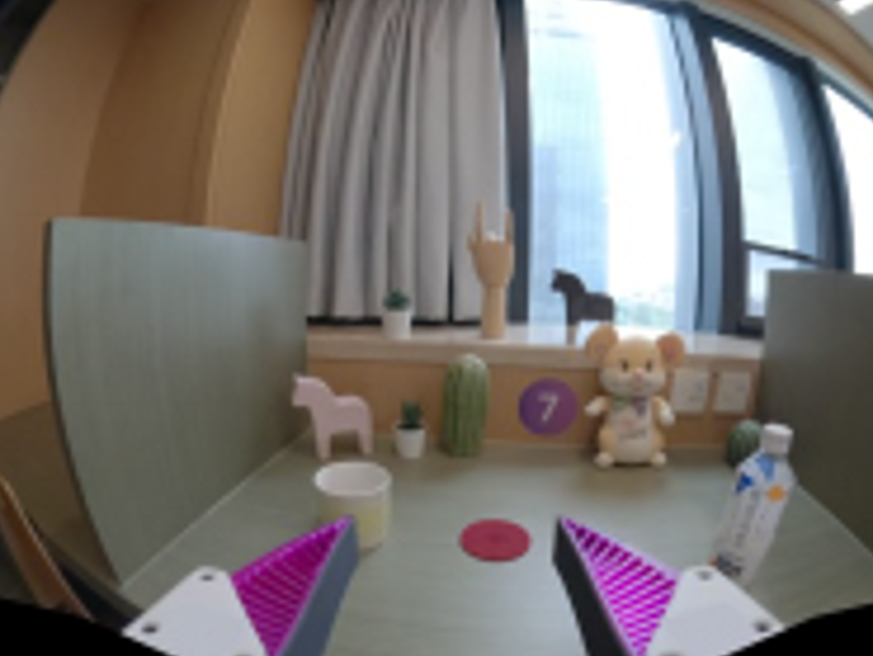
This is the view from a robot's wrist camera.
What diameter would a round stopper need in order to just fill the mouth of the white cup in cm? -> 8.9cm
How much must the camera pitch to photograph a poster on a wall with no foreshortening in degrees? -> 7°
